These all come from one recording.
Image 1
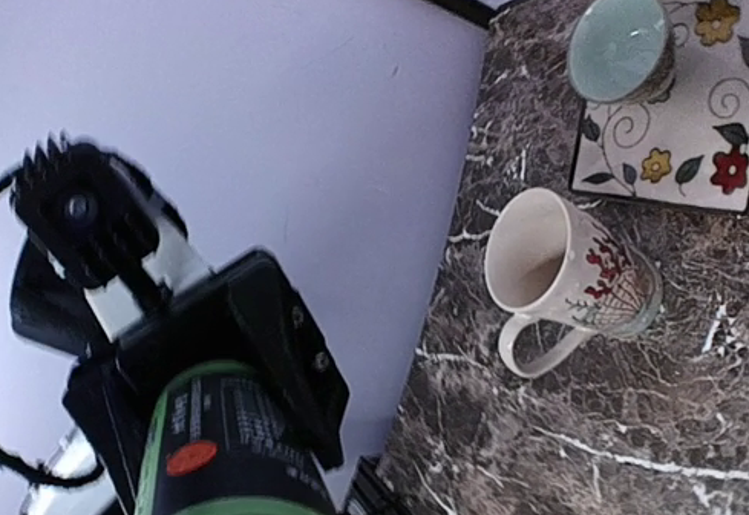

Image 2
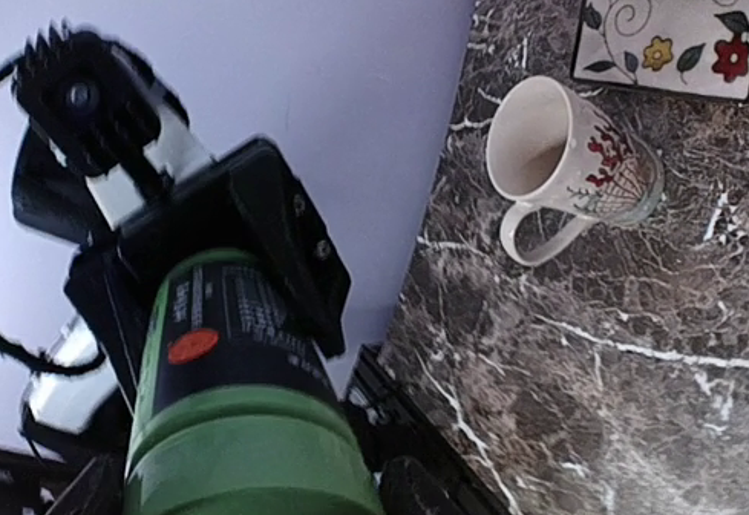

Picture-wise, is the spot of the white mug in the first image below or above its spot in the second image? Below.
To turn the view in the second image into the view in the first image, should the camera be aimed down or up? Up.
